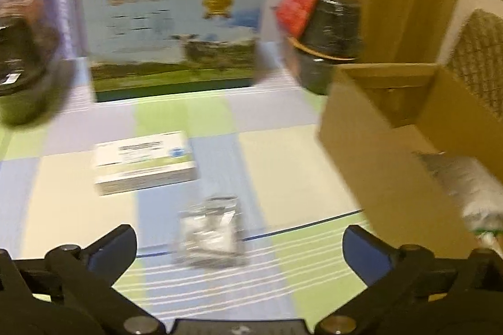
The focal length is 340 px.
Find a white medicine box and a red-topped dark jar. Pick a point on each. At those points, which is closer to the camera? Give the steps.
White medicine box: at (144, 168), depth ~ 39.0 cm
Red-topped dark jar: at (326, 36), depth ~ 50.1 cm
Compare the depths: 39.0 < 50.1
Closer to the camera: white medicine box
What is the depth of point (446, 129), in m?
0.472
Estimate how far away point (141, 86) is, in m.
0.514
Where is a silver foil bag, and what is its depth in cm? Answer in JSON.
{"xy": [468, 187], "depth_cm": 28.1}
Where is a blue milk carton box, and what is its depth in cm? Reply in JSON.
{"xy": [173, 32], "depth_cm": 46.7}
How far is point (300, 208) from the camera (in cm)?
40.2
